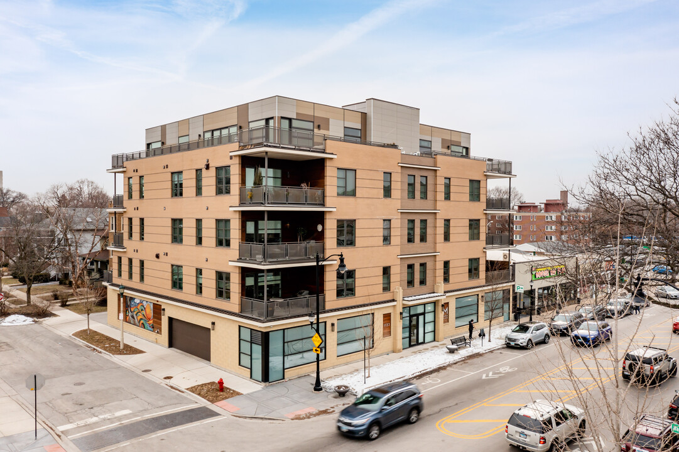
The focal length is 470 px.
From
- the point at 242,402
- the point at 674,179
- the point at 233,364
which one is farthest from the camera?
the point at 233,364

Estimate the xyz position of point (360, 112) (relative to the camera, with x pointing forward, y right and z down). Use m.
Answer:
(32.03, 1.41, -7.71)

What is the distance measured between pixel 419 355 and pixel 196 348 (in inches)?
546

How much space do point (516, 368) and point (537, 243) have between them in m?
36.9

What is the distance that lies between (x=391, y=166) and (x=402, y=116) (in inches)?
209

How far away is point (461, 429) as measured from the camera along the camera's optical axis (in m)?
18.8

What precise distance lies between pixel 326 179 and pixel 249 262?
6455 mm

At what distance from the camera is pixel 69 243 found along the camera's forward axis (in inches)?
2135

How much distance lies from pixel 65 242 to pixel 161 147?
32.5 meters

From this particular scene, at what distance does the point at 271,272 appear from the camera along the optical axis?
27.5 metres

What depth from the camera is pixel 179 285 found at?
30.5m

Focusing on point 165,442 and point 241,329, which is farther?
point 241,329

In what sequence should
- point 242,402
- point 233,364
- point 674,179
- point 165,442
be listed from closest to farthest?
point 674,179 < point 165,442 < point 242,402 < point 233,364

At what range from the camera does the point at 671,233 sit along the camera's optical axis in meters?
16.2

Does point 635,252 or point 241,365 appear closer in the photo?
point 635,252

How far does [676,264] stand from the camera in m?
15.7

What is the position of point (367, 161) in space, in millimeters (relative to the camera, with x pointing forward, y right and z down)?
(28922, 1697, -3992)

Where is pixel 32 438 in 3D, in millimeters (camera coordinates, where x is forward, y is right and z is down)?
(18312, -11917, 8266)

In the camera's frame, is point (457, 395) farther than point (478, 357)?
No

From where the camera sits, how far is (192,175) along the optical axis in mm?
29125

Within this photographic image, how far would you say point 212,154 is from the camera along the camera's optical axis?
1082 inches

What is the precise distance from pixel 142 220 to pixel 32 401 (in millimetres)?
15127

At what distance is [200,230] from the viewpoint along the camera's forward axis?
94.3 ft
